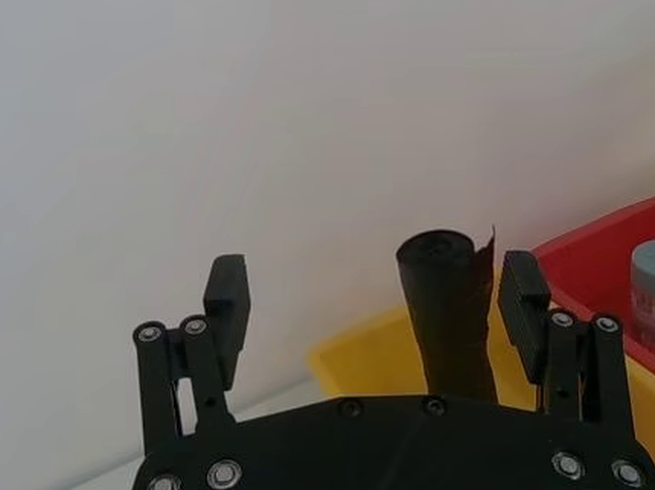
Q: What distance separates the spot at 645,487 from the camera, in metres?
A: ~0.11 m
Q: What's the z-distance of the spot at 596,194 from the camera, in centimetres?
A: ~55 cm
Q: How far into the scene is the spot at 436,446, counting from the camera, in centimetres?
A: ~12 cm
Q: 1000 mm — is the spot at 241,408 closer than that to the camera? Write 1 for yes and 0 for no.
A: 1
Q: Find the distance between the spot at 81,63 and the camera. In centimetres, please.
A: ~34 cm
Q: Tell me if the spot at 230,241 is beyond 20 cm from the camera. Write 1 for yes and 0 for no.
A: 1
